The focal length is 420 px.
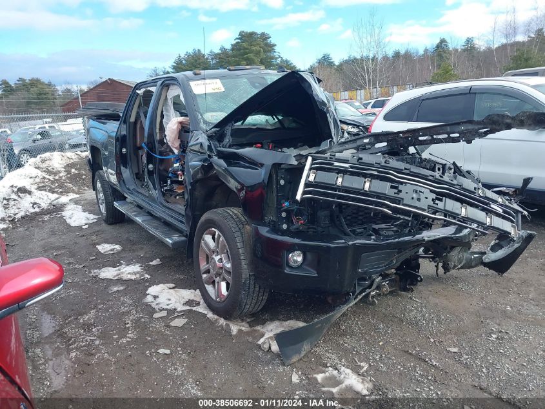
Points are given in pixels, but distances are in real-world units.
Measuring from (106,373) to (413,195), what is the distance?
93.7 inches

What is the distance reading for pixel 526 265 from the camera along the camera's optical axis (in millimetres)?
4410

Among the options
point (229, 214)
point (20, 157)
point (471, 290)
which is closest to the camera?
point (229, 214)

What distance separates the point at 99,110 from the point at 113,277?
3.41 metres

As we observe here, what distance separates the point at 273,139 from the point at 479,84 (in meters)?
3.62

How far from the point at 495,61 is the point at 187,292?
37256 mm

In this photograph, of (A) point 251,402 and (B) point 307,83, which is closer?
(A) point 251,402

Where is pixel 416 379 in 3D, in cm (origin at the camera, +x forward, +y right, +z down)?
(267, 92, 112)

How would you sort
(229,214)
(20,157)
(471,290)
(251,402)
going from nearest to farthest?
1. (251,402)
2. (229,214)
3. (471,290)
4. (20,157)

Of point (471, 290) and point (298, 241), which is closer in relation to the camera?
point (298, 241)

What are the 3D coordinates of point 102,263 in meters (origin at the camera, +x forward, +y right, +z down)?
(5.06, -2.06, 0.71)

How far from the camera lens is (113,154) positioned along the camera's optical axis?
576 centimetres

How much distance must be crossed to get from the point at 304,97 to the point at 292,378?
2.27 metres

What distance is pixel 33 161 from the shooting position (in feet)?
35.0

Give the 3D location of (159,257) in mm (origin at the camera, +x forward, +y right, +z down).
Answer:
(5113, -1386, 649)

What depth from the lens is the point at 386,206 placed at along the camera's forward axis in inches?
101

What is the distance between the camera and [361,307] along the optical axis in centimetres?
359

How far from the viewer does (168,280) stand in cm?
440

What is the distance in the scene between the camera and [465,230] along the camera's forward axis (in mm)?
2902

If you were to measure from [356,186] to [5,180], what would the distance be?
9.12 meters

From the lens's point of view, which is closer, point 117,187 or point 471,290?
point 471,290

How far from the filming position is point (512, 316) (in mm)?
3402

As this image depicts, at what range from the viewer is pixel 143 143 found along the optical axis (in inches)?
199
